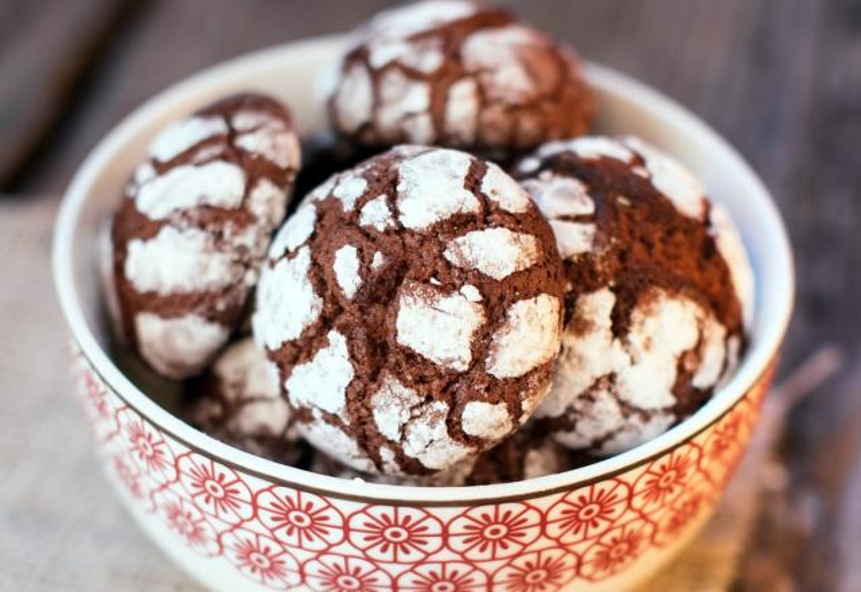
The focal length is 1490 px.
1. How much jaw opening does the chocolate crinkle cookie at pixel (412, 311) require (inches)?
1.9 in
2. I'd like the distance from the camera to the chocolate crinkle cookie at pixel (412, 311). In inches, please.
9.1 in
